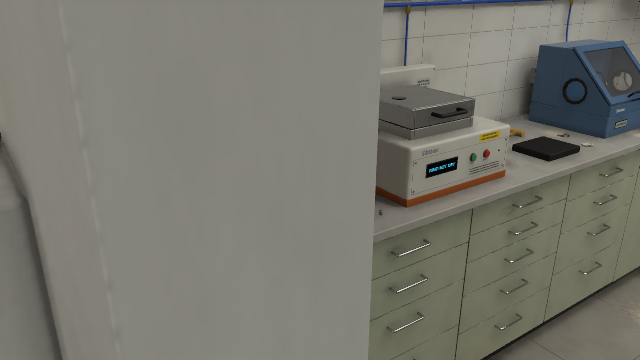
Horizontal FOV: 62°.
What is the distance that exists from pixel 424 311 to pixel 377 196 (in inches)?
17.26

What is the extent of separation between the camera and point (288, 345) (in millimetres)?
277

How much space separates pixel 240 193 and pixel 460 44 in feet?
7.666

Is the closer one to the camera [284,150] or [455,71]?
[284,150]

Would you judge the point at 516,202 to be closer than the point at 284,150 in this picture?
No

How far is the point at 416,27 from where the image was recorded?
220.1 centimetres

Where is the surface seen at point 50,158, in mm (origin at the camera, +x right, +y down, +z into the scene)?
(-136, -11, 268)

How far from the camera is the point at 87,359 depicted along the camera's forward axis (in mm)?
322

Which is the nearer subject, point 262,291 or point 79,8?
point 79,8

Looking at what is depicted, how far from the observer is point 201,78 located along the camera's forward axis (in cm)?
20.6

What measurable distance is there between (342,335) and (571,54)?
2.527 meters

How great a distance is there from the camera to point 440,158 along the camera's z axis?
171.7 cm

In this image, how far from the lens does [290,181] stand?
9.68 inches

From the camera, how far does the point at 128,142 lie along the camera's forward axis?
0.645 feet

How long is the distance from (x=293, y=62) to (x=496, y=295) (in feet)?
6.738

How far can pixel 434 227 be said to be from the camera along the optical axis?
1.726 metres

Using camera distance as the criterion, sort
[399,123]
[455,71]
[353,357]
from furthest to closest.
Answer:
[455,71] > [399,123] > [353,357]

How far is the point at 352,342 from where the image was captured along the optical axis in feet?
1.007

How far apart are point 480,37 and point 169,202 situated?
8.091ft

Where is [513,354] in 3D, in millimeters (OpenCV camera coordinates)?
(862, 778, 2358)

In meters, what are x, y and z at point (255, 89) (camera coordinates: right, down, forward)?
(-0.027, -0.038, 0.221)

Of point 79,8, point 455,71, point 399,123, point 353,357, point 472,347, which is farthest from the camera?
point 455,71

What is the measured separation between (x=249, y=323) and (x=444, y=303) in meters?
1.745
